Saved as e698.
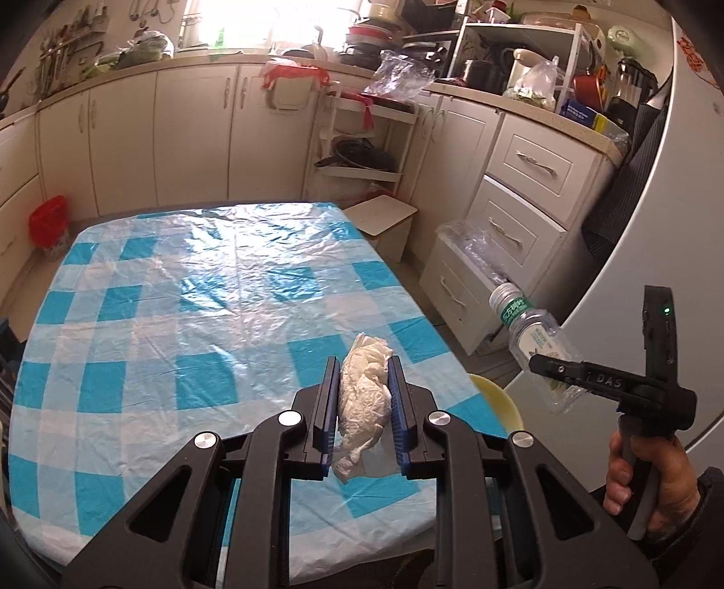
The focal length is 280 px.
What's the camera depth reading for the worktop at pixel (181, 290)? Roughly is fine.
Roughly 27 cm
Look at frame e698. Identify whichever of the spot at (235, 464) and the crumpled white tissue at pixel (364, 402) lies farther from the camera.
The crumpled white tissue at pixel (364, 402)
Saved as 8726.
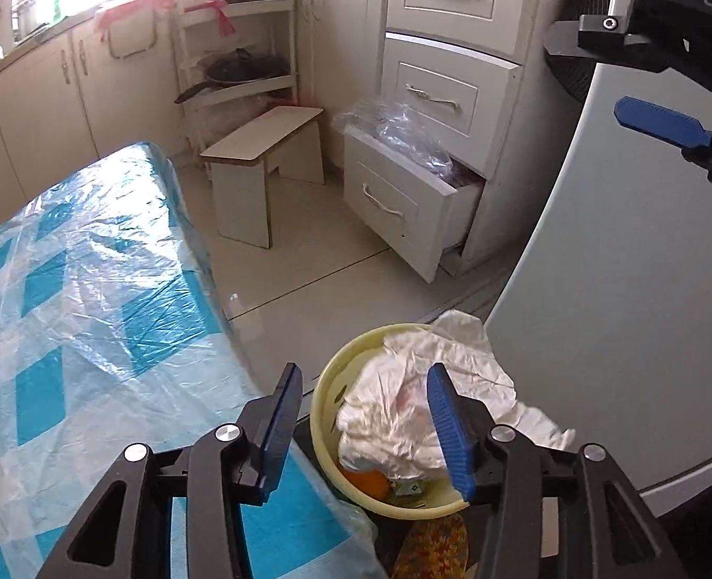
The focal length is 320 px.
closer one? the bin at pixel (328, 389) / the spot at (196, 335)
The spot at (196, 335)
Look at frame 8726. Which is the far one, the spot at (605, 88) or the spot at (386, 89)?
The spot at (386, 89)
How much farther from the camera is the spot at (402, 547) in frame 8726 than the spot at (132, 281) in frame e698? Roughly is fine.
10 cm
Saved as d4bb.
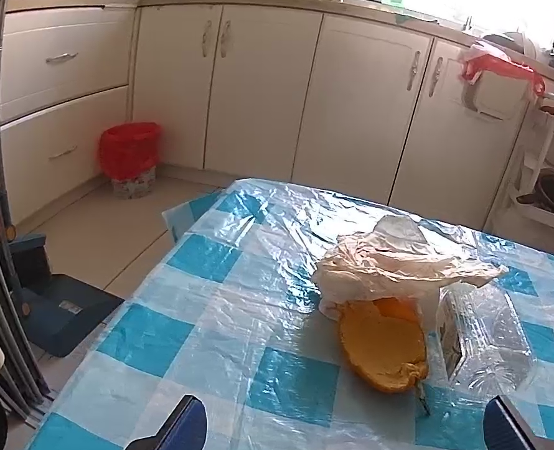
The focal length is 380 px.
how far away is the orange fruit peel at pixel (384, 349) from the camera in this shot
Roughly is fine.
Roughly 25 cm
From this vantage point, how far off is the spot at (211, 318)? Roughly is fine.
Roughly 29 cm
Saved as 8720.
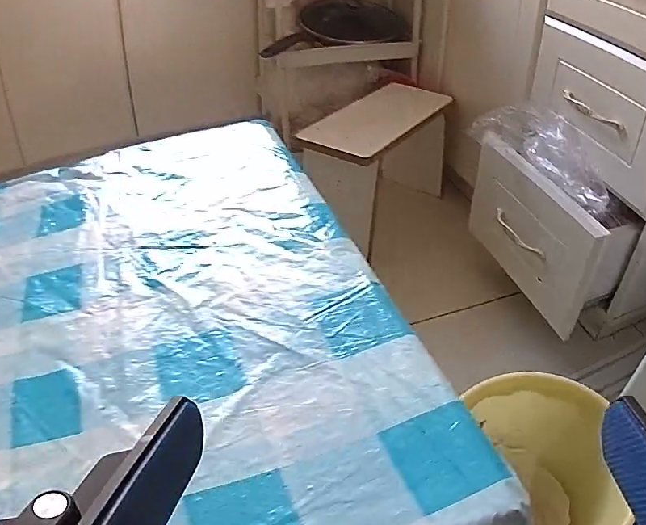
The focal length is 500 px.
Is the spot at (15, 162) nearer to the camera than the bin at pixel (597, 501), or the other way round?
The bin at pixel (597, 501)
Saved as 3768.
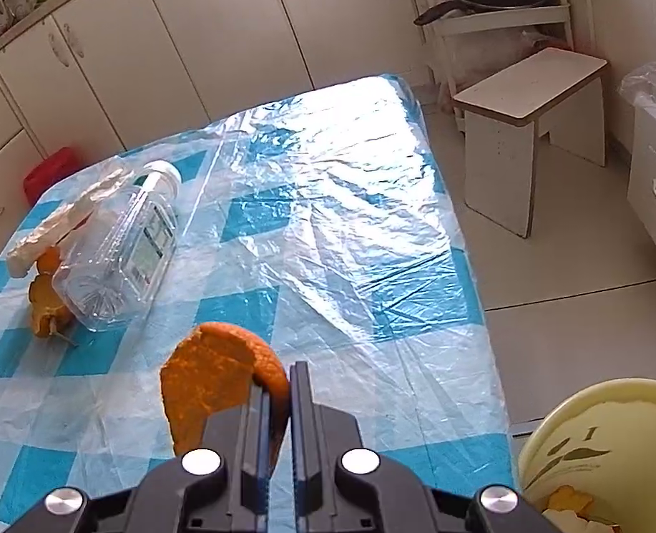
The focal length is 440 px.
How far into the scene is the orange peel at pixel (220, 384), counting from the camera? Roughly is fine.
Roughly 11 cm
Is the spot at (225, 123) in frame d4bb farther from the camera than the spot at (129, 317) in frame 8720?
Yes
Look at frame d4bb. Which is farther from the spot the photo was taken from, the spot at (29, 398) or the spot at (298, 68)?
The spot at (298, 68)
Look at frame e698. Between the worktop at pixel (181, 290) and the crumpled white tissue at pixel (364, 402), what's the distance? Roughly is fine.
Roughly 28 cm
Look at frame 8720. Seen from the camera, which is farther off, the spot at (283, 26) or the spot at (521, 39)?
The spot at (283, 26)
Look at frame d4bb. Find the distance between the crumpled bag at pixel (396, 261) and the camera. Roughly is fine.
Roughly 29 cm
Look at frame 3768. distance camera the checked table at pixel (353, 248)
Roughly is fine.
Roughly 27 cm
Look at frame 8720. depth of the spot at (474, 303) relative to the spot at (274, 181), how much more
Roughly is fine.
Roughly 46 cm
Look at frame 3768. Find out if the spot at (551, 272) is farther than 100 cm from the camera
No
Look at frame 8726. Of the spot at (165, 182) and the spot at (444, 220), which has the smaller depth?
The spot at (165, 182)
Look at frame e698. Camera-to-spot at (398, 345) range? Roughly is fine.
Roughly 28 cm
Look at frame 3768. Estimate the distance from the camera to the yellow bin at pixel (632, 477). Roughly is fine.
Roughly 36 cm
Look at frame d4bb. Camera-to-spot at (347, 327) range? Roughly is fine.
Roughly 27 cm
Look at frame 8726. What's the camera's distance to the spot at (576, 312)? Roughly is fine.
Roughly 32 cm
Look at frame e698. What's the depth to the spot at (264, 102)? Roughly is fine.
Roughly 93 cm
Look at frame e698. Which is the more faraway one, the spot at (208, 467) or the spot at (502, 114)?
The spot at (502, 114)
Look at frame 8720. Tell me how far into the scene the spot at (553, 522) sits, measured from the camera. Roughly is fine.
Roughly 51 cm
